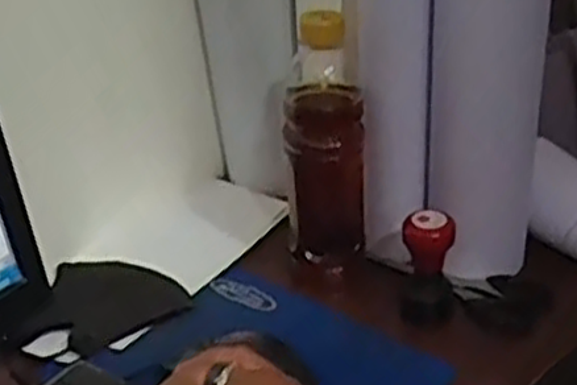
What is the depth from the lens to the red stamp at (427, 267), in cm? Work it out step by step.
Edge pixels: (428, 208), (427, 326)
Physical size across the view ≈ 8.0 cm
Apparent size = √((428 − 427)² + (326 − 208)²) = 118 px
Focal length ≈ 910 px
Depth = focal length × physical size ÷ apparent size = 910 × 8.0 ÷ 118 = 61.7 cm
